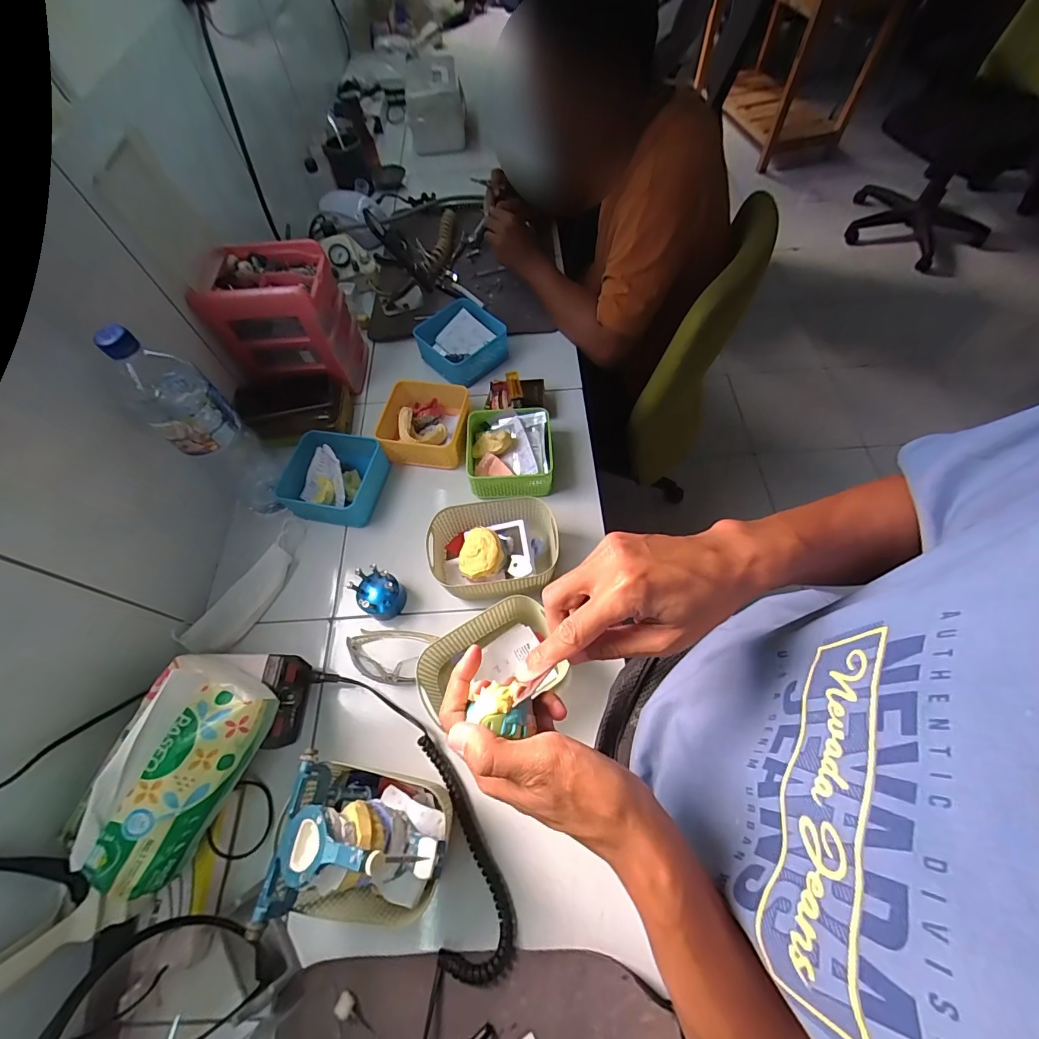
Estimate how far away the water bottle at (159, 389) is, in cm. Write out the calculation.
Edge pixels: (104, 327), (226, 448)
Real size ≈ 20.2 cm
Size in pixels = sqrt((226 - 104)^2 + (448 - 327)^2) = 172 px
Focal length ≈ 440 px
Distance = focal length * real size / size in pixels = 440 * 20.2 / 172 = 51.7 cm
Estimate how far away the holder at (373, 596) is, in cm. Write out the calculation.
Edge pixels: (349, 581), (402, 612)
Real size ≈ 8.5 cm
Size in pixels = sqrt((402 - 349)^2 + (612 - 581)^2) = 61 px
Distance = focal length * real size / size in pixels = 440 * 8.5 / 61 = 61.3 cm
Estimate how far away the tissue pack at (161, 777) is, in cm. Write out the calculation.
Edge pixels: (247, 656), (101, 894)
Real size ≈ 28.1 cm
Size in pixels = sqrt((247 - 101)^2 + (894 - 656)^2) = 279 px
Distance = focal length * real size / size in pixels = 440 * 28.1 / 279 = 44.3 cm
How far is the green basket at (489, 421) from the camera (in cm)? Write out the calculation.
Edge pixels: (509, 410), (509, 497)
Real size ≈ 14.1 cm
Size in pixels = 497 - 410 = 87 px
Distance = focal length * real size / size in pixels = 440 * 14.1 / 87 = 71.3 cm
